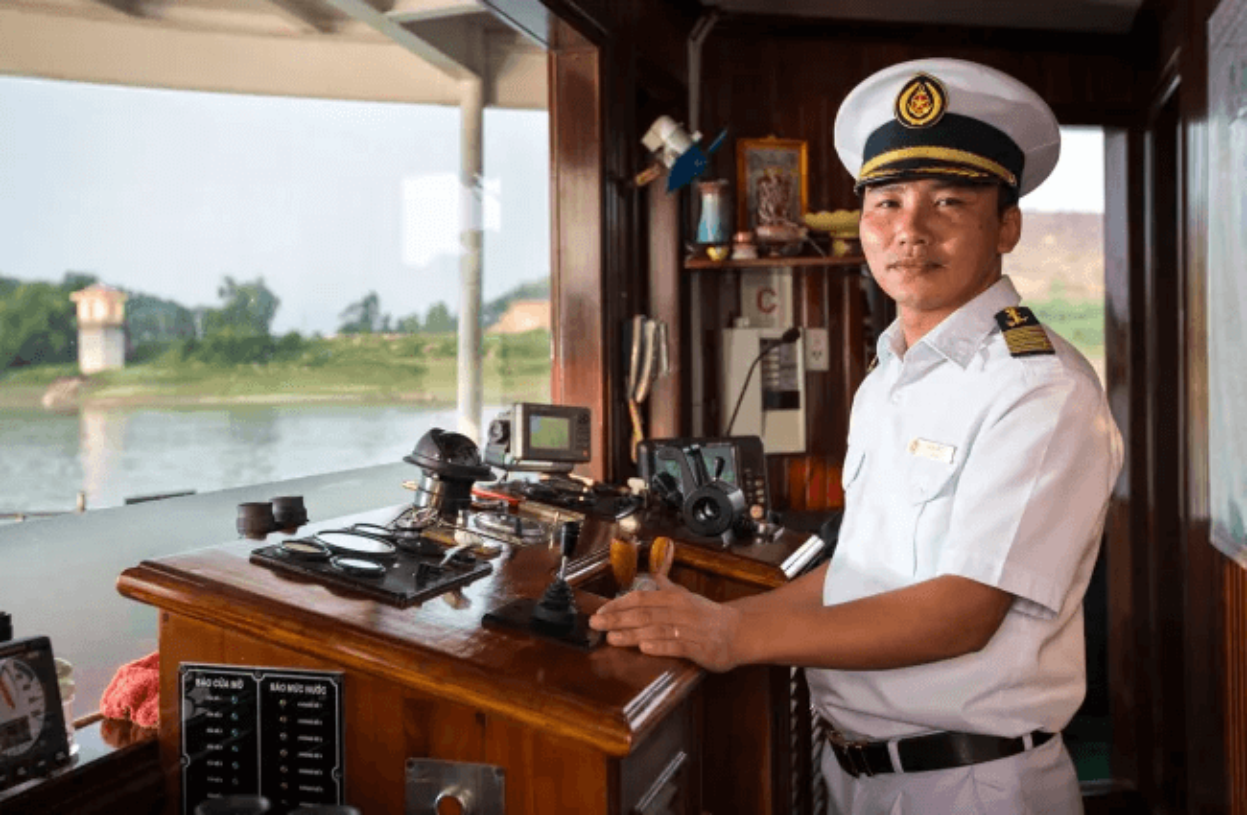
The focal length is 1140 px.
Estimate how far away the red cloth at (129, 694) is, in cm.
154.4
